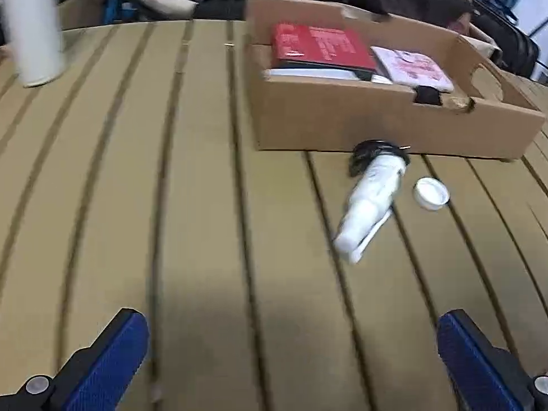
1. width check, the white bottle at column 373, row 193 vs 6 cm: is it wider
No.
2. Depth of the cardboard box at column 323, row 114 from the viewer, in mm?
259 mm.
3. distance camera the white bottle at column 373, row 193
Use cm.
23.5 cm.
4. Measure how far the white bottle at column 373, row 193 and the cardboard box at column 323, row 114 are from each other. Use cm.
7.4 cm.
